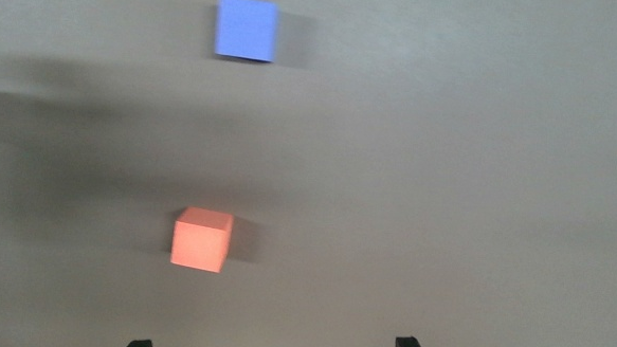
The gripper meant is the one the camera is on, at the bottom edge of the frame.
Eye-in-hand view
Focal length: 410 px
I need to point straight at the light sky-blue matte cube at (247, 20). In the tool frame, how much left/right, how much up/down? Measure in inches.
left: 1.8 inches, up: 8.5 inches
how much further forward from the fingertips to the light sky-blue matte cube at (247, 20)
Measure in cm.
approx. 30.4 centimeters
